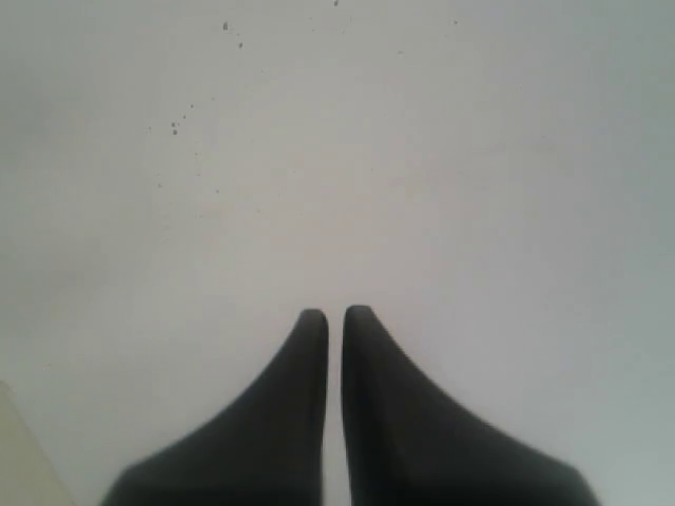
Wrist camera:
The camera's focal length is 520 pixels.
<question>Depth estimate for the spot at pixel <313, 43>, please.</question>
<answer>Approximately 0.592m</answer>
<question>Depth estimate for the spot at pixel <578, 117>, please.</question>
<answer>Approximately 0.627m</answer>
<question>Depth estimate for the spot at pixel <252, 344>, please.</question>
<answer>Approximately 0.747m</answer>
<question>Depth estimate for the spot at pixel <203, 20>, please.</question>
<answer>Approximately 0.588m</answer>
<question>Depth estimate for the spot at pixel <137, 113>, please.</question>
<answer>Approximately 0.620m</answer>
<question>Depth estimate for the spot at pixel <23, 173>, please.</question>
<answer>Approximately 0.619m</answer>
